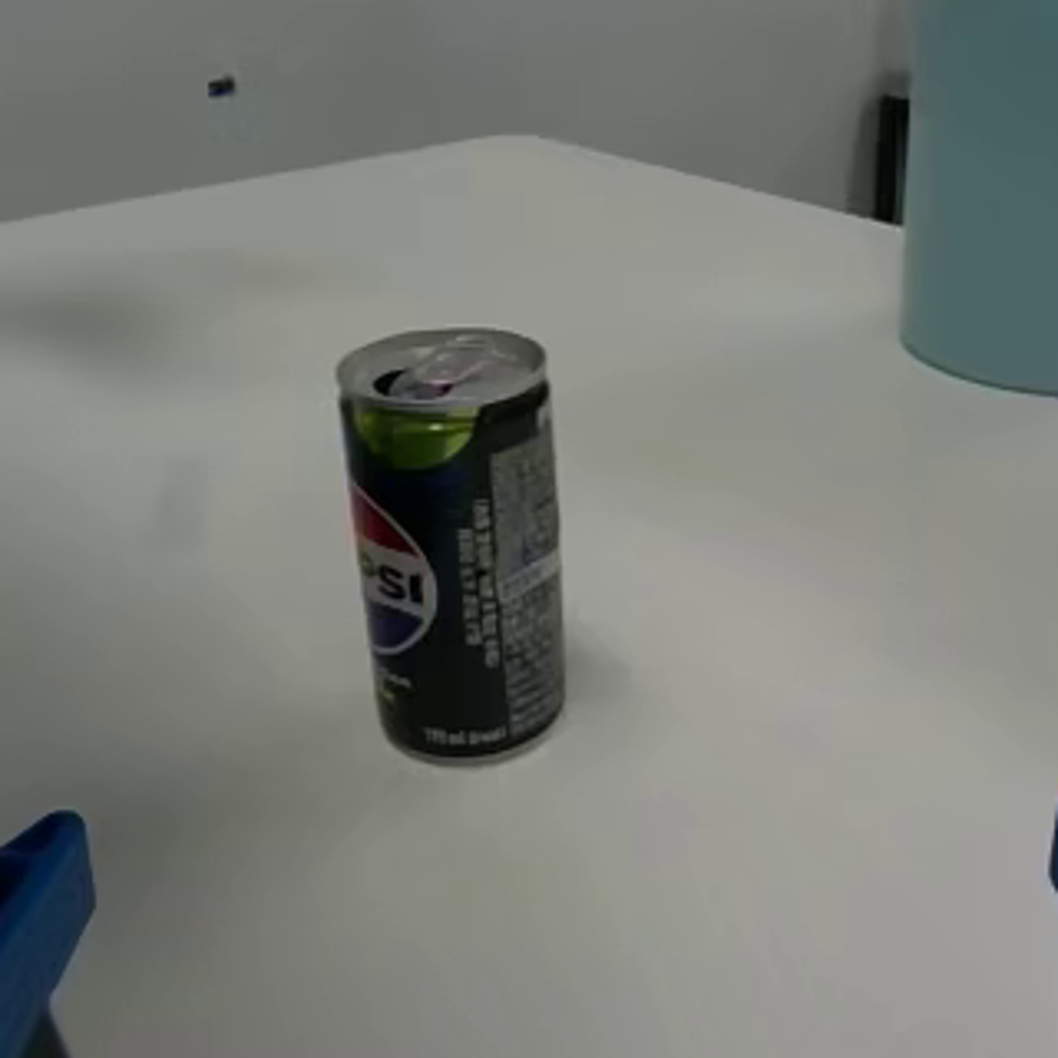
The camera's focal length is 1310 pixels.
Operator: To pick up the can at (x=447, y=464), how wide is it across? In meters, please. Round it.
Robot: 0.05
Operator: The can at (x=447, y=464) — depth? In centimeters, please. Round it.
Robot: 30
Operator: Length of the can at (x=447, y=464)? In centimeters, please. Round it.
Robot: 11
